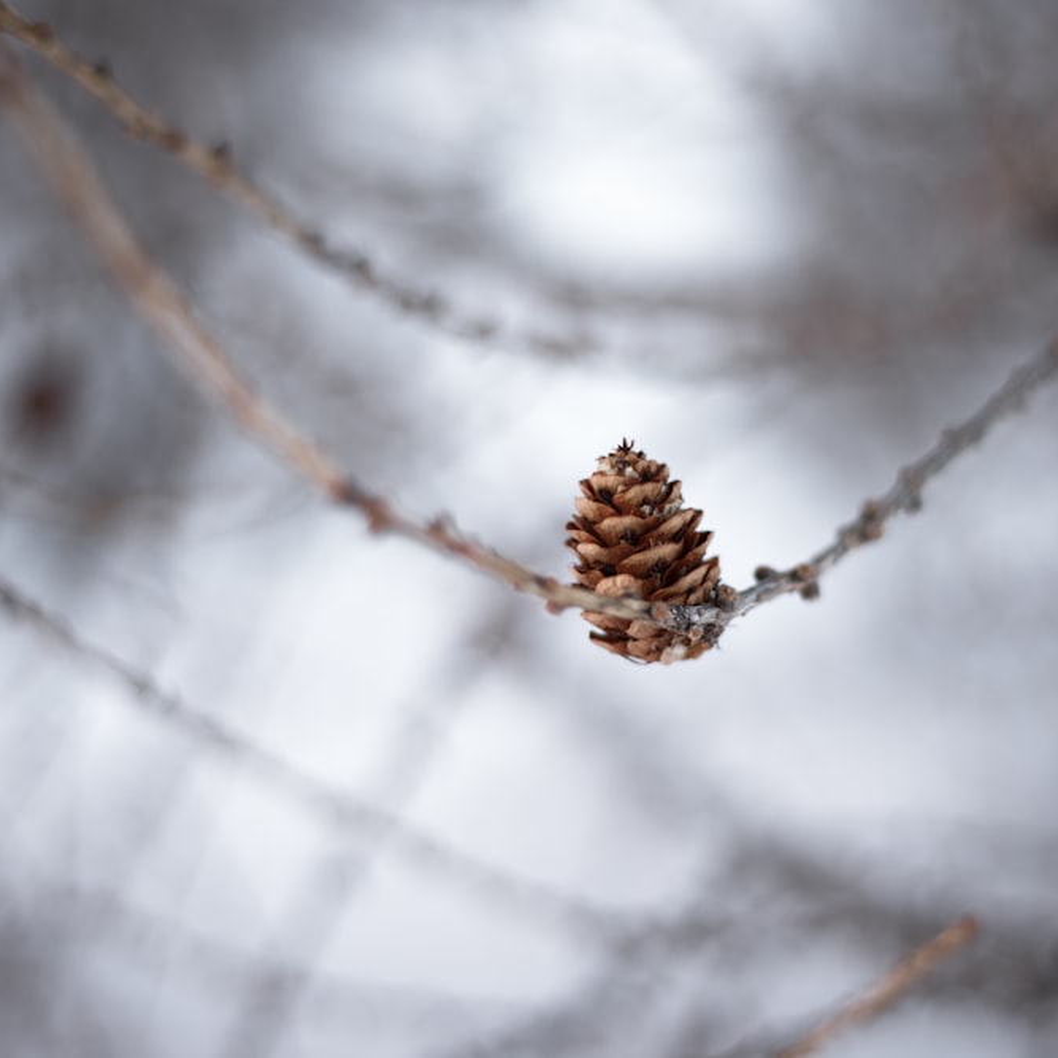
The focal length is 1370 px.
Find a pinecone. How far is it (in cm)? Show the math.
Pixel: (641, 554)
Edges: (616, 449), (668, 660)
Apparent size = √((668 - 616)² + (660 - 449)²) = 217 px
Actual size ≈ 3.1 cm
Distance from the camera = focal length × actual size / apparent size = 1370 × 3.1 / 217 = 19.6 cm
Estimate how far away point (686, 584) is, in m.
0.19
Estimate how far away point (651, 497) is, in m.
0.19
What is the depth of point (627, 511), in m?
0.20
